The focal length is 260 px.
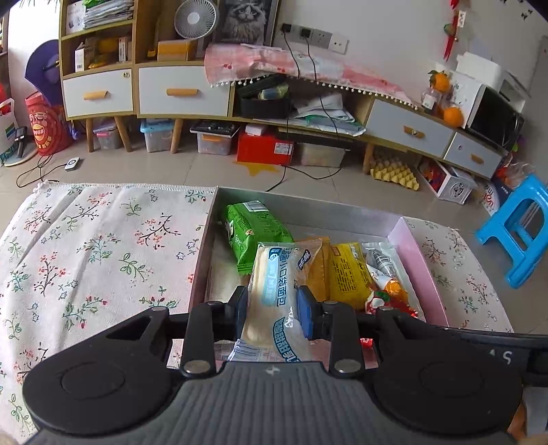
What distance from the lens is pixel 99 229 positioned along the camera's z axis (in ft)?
0.87

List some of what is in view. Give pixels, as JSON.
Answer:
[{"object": "clear bread packet", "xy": [274, 301]}]

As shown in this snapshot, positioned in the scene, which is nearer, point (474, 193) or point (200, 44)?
point (200, 44)

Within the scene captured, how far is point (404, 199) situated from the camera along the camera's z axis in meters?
1.08

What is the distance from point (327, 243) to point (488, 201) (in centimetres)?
168.5

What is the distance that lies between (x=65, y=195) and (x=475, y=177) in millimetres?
1807

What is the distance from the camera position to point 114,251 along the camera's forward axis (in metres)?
0.25

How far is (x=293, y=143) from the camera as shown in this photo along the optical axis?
1003mm

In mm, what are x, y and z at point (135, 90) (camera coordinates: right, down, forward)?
(-528, -550, 773)

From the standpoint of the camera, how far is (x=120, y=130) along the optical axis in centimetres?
91.2

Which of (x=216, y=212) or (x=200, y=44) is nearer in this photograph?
(x=216, y=212)

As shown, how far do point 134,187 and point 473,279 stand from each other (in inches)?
21.71

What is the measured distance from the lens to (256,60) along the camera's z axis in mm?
763

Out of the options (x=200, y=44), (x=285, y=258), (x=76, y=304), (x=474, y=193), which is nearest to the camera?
(x=285, y=258)

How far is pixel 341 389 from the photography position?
52mm

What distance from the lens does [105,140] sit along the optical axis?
3.095 feet

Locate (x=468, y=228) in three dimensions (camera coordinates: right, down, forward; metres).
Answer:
(1.022, -0.022, 1.042)

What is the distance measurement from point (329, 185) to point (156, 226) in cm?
84.7
